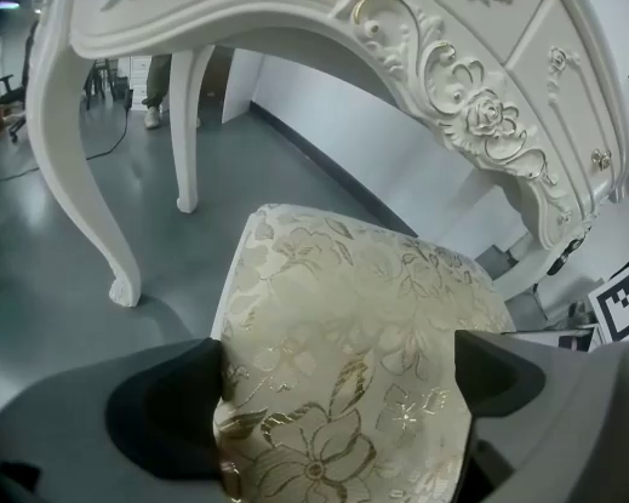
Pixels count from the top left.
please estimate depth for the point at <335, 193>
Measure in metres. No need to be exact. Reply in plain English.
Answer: Relative to the camera, the point at <335, 193> sits at a depth of 1.02m.
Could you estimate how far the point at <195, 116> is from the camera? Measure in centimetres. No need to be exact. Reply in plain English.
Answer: Relative to the camera, the point at <195, 116> sits at a depth of 39cm.
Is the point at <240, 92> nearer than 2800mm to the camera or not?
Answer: yes
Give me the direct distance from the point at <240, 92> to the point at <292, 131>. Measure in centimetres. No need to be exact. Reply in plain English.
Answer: The segment joining the point at <240, 92> and the point at <292, 131> has a length of 60cm.
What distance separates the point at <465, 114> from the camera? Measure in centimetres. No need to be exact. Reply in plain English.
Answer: The distance from the camera to the point at <465, 114> is 9cm.
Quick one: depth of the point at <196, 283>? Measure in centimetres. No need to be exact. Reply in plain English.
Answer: The camera is separated from the point at <196, 283> by 49cm.
